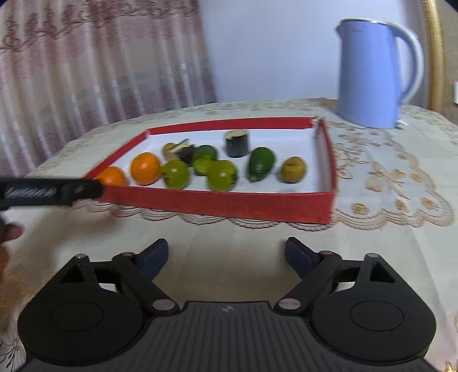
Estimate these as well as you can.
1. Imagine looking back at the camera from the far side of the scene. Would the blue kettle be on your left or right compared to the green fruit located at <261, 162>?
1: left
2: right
1
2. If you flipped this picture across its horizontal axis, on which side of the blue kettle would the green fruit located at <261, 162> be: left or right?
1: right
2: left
2
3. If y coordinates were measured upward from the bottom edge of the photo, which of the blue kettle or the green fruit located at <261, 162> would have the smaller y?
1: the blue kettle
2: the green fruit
2
